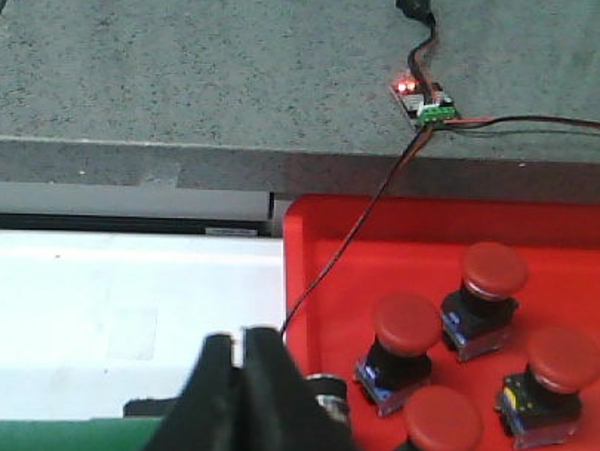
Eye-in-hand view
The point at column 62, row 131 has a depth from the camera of 0.465 m.
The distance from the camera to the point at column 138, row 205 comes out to 0.530 m.
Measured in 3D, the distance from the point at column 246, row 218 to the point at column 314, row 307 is 0.094 m.
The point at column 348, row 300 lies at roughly 0.506 m from the camera.
